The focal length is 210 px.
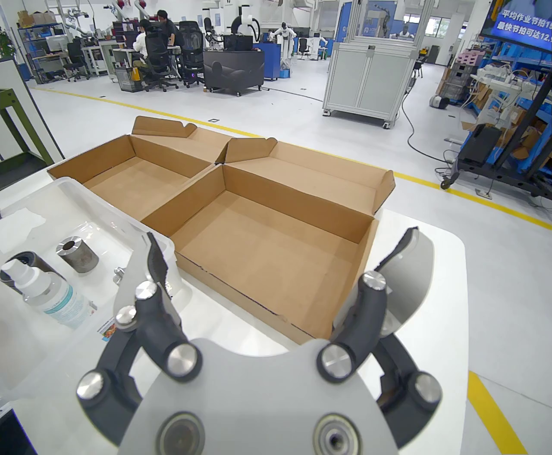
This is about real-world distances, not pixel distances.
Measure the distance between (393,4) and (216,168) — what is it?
12.233 ft

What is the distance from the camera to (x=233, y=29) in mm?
3253

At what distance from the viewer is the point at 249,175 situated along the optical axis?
0.425m

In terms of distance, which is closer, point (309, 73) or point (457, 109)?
point (457, 109)

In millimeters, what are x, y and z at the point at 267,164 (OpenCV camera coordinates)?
(0, -136, 515)

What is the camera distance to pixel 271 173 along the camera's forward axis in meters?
0.447

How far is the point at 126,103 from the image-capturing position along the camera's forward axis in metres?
3.267

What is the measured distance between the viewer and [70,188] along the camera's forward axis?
362mm

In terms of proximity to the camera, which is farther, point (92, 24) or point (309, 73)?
point (309, 73)

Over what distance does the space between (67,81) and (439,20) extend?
9.622 metres

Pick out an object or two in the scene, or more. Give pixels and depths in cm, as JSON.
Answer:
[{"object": "bottle", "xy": [47, 294], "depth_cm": 22.0}, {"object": "sleeve", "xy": [77, 254], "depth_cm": 31.0}]

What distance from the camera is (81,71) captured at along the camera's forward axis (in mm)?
4687

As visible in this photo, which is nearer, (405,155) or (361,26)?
(405,155)

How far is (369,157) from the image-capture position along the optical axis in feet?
6.674

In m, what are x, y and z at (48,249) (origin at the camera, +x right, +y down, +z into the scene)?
(-0.406, 0.056, 0.363)

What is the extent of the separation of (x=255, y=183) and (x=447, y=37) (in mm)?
7784

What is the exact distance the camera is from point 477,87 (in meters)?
3.302

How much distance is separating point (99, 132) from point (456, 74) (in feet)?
19.402
